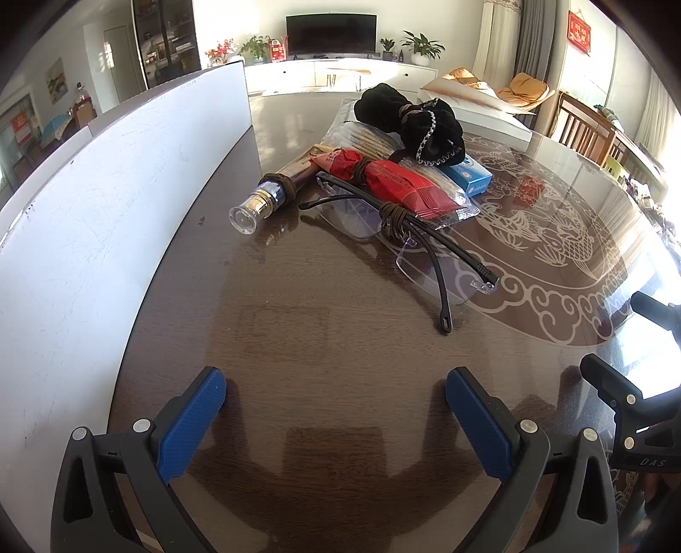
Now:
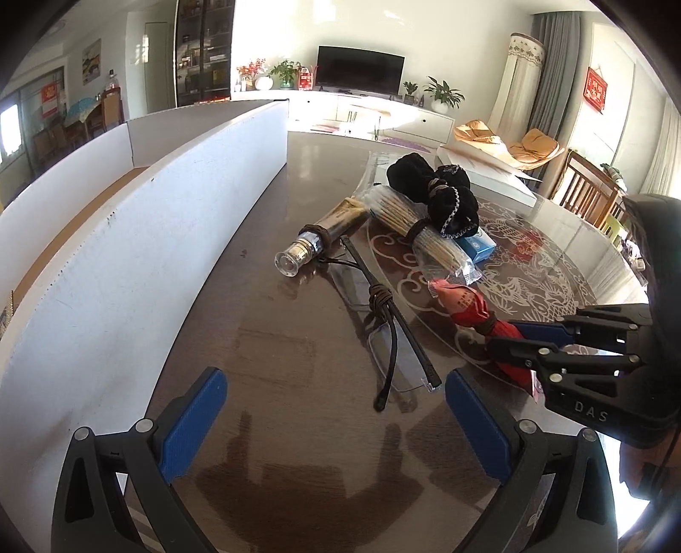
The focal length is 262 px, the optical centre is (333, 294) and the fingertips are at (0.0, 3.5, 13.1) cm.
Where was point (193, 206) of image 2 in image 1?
[129, 181]
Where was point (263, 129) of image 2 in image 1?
[210, 91]
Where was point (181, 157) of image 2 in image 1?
[104, 133]
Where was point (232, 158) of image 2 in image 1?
[173, 124]
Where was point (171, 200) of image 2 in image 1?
[99, 179]
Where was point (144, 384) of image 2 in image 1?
[102, 379]
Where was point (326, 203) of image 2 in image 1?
[294, 155]
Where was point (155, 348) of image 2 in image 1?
[108, 340]
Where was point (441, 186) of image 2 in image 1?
[414, 111]
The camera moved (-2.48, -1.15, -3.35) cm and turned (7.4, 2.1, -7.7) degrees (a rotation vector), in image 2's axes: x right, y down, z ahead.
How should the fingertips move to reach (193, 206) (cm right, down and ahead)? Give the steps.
In image 1: (129, 181)
Lens distortion: too large to triangulate
Depth ≈ 14.7 cm
Right of the camera ≈ -9.2 cm
Down from the camera ≈ -5.7 cm
From the fingertips = (right, down, depth) - fingertips = (-9.2, -5.7, 14.7) - (0.0, 3.5, 13.1) = (-9.2, -9.2, 1.6) cm
If I closed now, would that point be between the fingertips? no
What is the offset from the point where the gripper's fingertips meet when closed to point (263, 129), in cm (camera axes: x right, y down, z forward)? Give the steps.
In image 1: (210, 91)
Lens distortion: too large to triangulate
Depth ≈ 22.9 cm
Right of the camera ≈ -7.4 cm
Down from the camera ≈ -17.3 cm
From the fingertips = (right, down, depth) - fingertips = (-7.4, -17.3, 22.9) - (0.0, 3.5, 13.1) = (-7.4, -20.8, 9.8) cm
If I closed now, would that point be between the fingertips? no
